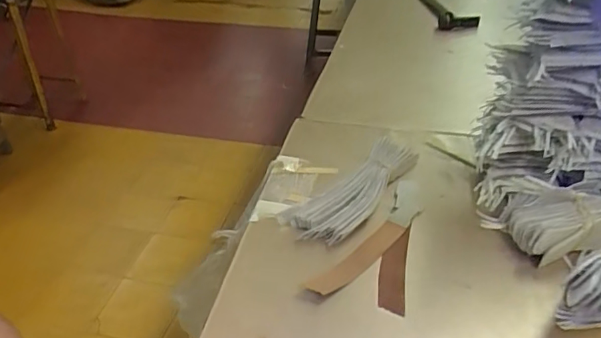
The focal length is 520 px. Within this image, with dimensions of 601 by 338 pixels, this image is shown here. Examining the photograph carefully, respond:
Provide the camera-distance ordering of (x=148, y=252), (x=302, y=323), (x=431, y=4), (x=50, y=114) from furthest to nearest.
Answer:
(x=50, y=114)
(x=148, y=252)
(x=431, y=4)
(x=302, y=323)

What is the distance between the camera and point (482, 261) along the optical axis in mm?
521

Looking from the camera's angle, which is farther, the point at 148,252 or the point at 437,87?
the point at 148,252

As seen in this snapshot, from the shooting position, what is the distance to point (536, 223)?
1.662 feet

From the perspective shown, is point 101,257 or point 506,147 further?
point 101,257

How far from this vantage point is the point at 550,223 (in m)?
0.50

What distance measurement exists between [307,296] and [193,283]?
207mm

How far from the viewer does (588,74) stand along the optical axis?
20.67 inches

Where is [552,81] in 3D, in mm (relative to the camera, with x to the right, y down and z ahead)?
(253, -88, 519)

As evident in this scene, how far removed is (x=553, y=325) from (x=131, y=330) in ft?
3.61

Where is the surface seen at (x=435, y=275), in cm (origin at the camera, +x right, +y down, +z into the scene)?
(13.3, 10.4, 50.7)

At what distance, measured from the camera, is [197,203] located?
1.73 meters

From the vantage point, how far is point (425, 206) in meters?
0.60

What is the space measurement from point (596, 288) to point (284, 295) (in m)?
0.26

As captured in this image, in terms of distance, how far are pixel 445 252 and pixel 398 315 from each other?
0.330 ft

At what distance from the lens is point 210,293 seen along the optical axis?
25.19 inches

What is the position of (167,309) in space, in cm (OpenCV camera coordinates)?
(-33.5, 35.4, 130.0)

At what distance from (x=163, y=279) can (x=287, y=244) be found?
1.05 metres

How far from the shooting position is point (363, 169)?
616 millimetres

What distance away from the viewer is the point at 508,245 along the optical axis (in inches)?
21.13

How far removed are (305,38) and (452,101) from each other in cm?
181.0

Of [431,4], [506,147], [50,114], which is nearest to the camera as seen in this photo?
[506,147]

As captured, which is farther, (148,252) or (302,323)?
(148,252)
